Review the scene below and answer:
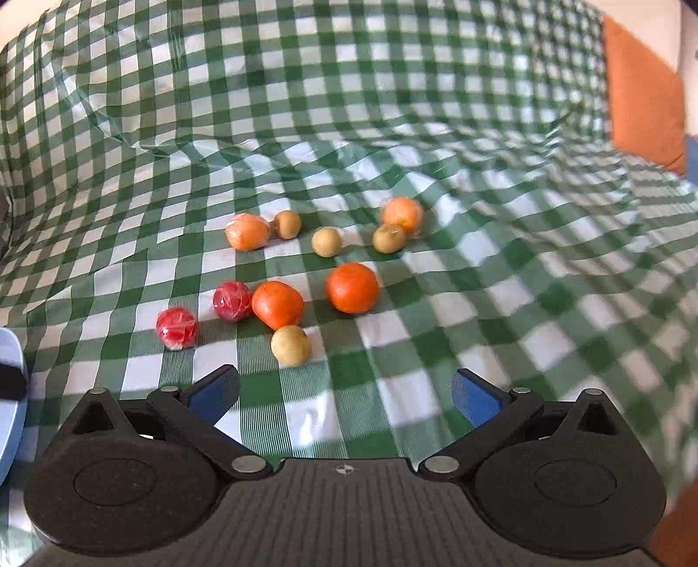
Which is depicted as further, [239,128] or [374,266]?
[239,128]

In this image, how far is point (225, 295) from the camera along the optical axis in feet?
0.742

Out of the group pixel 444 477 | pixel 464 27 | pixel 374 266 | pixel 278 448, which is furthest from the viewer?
pixel 464 27

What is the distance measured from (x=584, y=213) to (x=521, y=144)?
0.775 feet

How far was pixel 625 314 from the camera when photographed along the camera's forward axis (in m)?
0.198

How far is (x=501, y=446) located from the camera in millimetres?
62

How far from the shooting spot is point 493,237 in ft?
0.912

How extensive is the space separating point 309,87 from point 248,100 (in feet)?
0.327

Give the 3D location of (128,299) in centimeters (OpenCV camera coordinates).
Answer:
(-20.0, 1.3, 24.8)

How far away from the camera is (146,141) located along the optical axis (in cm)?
39.2

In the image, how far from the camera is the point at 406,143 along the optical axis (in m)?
0.416

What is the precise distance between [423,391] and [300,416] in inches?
2.95

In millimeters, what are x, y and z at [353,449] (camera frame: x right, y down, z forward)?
(2, 91, 163)

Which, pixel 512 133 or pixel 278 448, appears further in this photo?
pixel 512 133

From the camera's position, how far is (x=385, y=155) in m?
0.384

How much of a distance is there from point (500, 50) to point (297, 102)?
0.420 m

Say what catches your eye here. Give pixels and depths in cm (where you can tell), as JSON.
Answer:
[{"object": "film-wrapped red fruits", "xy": [177, 328]}, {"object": "green checked cloth", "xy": [480, 280], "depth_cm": 26.2}, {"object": "oranges", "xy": [352, 288], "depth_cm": 22.8}]

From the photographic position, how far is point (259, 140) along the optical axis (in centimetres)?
41.8
